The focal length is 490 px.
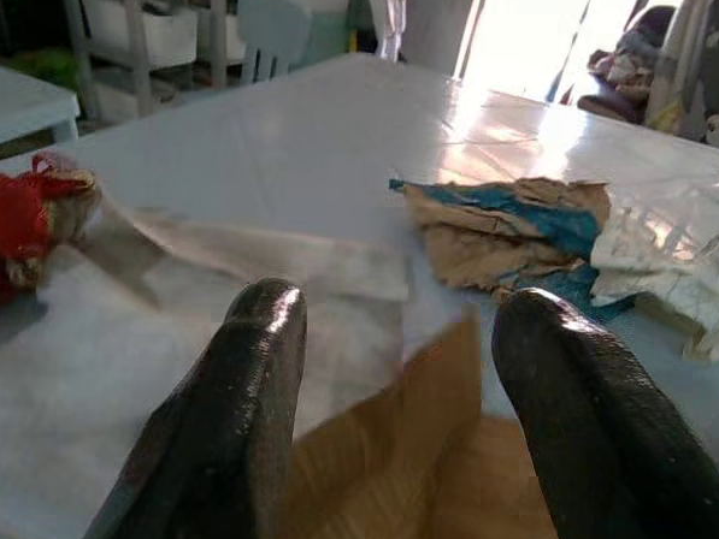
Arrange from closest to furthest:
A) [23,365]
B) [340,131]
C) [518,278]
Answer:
1. [23,365]
2. [518,278]
3. [340,131]

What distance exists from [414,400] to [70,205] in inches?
6.64

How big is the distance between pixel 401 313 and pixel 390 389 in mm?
94

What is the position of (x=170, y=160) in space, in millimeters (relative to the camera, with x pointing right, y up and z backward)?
(-131, 76, -338)

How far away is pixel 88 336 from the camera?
7.18 inches

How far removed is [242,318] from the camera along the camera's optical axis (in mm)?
82

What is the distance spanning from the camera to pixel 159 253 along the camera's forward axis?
0.738 ft

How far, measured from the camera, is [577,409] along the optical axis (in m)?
0.069

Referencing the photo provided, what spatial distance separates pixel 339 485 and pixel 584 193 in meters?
0.272

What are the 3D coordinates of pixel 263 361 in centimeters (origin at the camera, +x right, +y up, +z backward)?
(-1.4, -1.3, -7.1)

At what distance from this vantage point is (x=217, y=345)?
7.3 cm

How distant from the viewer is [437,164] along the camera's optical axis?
422 millimetres

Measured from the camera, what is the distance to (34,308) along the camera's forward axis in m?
0.190

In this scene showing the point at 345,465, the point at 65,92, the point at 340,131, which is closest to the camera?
the point at 345,465

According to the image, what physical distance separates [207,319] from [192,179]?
0.505 ft

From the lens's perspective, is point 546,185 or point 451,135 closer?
point 546,185

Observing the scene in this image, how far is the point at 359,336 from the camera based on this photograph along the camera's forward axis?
0.720 feet

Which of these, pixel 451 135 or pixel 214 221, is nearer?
pixel 214 221

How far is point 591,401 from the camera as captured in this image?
0.214 ft

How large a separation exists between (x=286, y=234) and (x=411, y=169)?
0.555 ft

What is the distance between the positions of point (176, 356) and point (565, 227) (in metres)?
0.229

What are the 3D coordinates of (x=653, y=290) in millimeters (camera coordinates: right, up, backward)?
(136, -10, -223)
